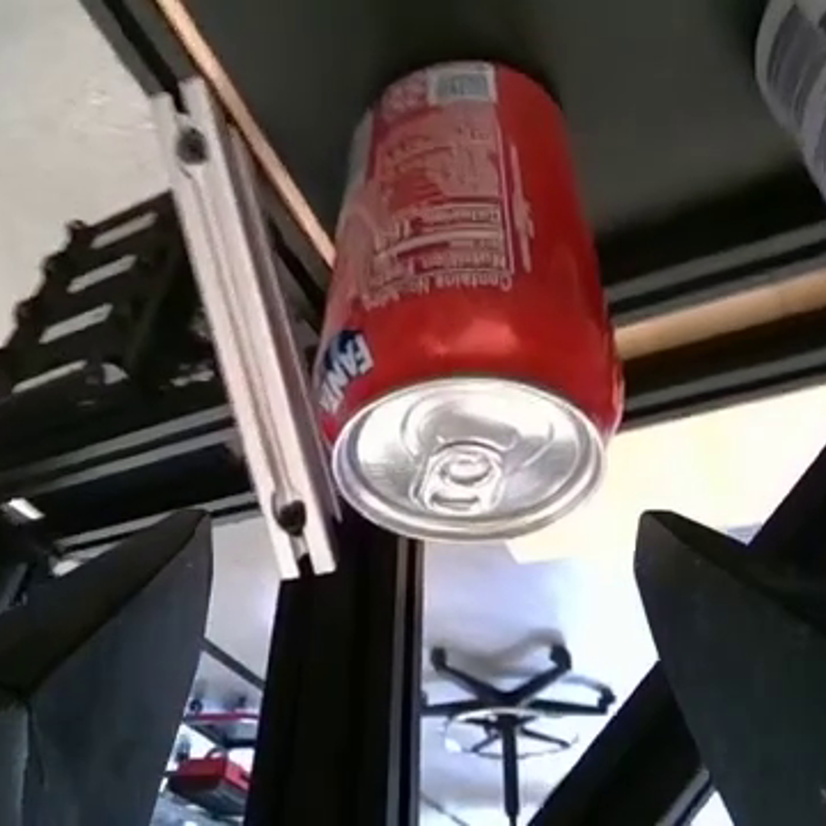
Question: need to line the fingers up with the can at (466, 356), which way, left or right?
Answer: Right.

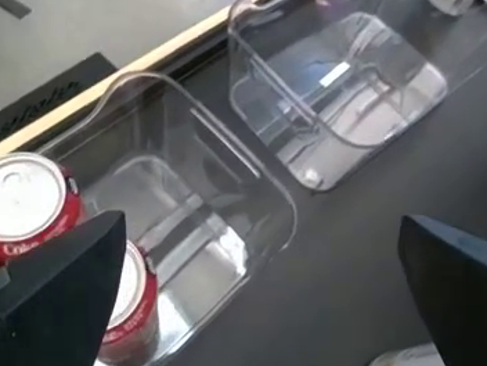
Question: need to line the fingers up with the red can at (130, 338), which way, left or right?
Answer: Left.

